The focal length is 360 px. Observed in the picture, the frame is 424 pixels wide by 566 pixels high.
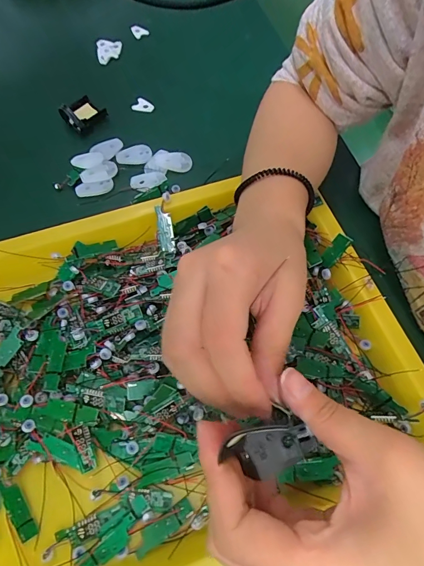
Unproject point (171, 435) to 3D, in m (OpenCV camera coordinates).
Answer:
(-0.027, 0.101, 0.240)

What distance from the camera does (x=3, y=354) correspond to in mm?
265

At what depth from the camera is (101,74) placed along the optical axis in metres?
0.458

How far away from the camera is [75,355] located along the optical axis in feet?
0.857

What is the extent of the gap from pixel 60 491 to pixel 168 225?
0.674 ft

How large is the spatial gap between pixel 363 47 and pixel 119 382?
10.82 inches

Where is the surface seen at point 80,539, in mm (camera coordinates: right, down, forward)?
(-82, 161, 227)

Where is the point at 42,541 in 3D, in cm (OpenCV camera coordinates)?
(-10.7, 16.3, 22.9)

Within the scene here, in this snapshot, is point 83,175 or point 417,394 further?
point 83,175

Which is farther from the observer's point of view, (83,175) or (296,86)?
(83,175)

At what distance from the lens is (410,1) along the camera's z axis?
199 millimetres

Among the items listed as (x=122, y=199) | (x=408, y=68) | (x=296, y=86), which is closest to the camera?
(x=408, y=68)

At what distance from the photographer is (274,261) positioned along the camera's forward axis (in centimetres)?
17.6

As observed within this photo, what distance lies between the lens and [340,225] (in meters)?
0.306

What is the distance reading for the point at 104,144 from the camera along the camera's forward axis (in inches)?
14.64

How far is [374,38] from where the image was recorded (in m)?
0.224

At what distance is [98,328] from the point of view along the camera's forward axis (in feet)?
0.885

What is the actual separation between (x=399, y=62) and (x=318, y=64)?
0.184ft

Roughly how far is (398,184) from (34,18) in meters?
0.610

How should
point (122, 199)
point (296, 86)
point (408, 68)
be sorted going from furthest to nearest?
point (122, 199), point (296, 86), point (408, 68)

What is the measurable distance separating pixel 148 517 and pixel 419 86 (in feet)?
1.048

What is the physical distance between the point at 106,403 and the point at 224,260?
0.494 feet

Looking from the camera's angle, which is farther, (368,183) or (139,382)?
(368,183)
